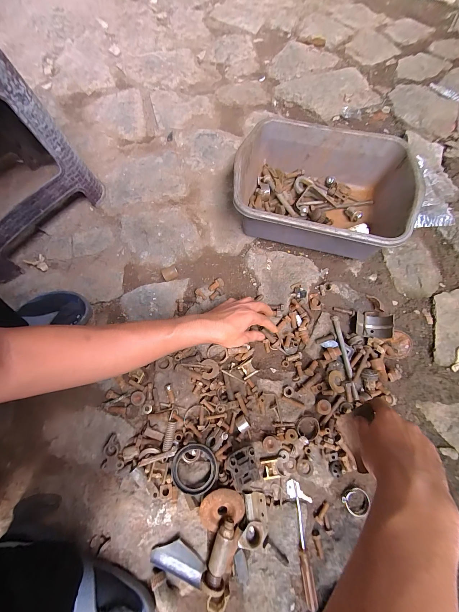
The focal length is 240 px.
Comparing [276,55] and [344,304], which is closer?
[344,304]

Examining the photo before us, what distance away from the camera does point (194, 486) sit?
1.299 ft

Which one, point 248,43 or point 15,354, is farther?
point 248,43

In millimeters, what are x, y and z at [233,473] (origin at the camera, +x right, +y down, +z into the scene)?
(6, 260, 376)

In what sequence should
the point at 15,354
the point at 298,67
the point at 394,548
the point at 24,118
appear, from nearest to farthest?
1. the point at 394,548
2. the point at 15,354
3. the point at 24,118
4. the point at 298,67

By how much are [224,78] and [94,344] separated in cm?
87.6

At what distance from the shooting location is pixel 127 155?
0.64 meters

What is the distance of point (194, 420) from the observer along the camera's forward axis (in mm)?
436

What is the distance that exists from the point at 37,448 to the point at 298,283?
0.57m

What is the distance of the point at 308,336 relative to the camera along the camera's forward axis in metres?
0.47

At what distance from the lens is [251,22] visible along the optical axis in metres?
0.78

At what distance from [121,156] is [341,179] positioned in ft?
1.84

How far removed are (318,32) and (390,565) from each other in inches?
47.35

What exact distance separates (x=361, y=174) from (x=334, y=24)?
2.166ft

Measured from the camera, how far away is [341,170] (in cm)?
55.7

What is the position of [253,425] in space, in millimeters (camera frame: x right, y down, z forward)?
(43, 215, 434)

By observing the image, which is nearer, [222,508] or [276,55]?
[222,508]

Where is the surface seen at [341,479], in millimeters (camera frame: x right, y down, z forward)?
(187, 290, 404)

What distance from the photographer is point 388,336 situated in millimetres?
464

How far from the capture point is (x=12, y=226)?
0.46 metres

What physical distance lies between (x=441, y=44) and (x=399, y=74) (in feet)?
0.76

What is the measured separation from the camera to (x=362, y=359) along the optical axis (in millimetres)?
457

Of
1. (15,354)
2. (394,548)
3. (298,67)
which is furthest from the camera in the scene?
(298,67)
